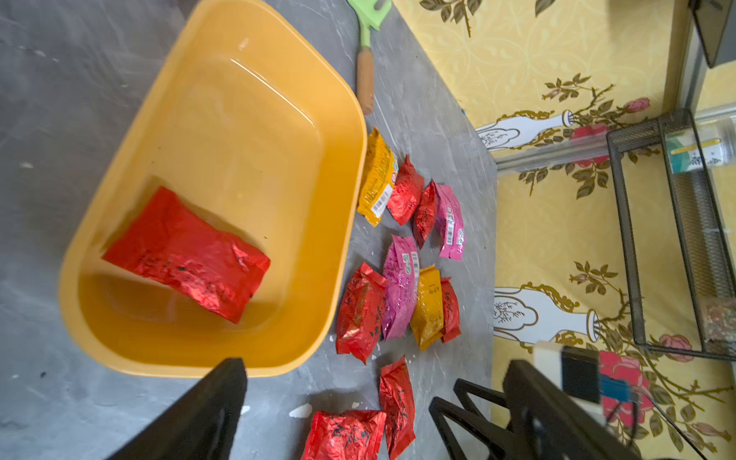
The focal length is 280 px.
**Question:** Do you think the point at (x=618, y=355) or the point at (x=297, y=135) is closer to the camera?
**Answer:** the point at (x=297, y=135)

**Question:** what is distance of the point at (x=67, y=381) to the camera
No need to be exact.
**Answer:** approximately 17 cm

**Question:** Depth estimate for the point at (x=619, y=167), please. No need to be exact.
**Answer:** approximately 64 cm

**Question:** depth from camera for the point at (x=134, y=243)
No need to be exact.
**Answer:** approximately 18 cm

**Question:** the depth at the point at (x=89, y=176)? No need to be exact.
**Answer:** approximately 18 cm

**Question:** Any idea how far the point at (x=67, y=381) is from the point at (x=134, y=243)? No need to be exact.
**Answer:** approximately 8 cm

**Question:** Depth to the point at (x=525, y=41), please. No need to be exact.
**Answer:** approximately 52 cm

